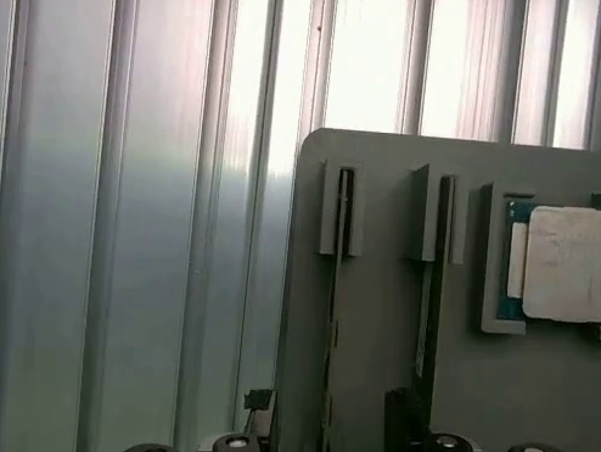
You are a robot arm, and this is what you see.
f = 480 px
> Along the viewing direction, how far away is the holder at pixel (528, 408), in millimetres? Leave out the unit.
188
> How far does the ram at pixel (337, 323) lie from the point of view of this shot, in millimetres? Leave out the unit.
187
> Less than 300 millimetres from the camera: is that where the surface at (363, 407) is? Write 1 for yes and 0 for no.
1
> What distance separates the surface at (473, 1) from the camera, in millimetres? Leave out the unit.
203
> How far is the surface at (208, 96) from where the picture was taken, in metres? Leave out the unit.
0.199
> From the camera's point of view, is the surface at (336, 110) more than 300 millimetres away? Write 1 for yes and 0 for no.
0
